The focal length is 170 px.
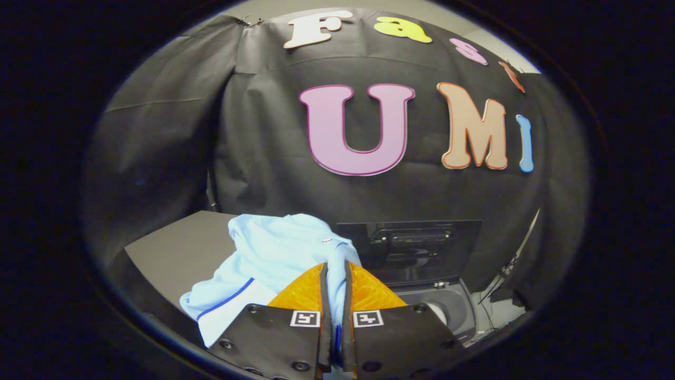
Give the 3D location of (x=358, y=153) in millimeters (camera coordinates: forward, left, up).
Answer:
(444, -45, 133)

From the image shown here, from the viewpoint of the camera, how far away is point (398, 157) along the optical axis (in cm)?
42.7

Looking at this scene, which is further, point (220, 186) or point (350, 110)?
point (220, 186)

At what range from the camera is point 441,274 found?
1.185ft

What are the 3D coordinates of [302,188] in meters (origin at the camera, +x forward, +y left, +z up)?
(0.502, 0.116, 0.030)

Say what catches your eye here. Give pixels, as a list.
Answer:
- washing machine [453,311]
- light blue garment [263,264]
- dark table [176,250]

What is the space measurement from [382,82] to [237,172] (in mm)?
526

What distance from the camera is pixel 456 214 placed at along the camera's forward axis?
472 mm

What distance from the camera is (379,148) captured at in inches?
16.87

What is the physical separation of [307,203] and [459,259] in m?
0.468

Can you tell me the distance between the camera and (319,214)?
0.523 meters

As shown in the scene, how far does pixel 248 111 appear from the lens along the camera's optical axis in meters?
0.422

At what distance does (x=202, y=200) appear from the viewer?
434mm

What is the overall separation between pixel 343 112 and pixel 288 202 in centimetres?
34.4

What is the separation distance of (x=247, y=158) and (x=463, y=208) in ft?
2.332

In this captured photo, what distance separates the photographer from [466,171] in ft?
1.383

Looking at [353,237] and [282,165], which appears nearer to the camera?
[353,237]
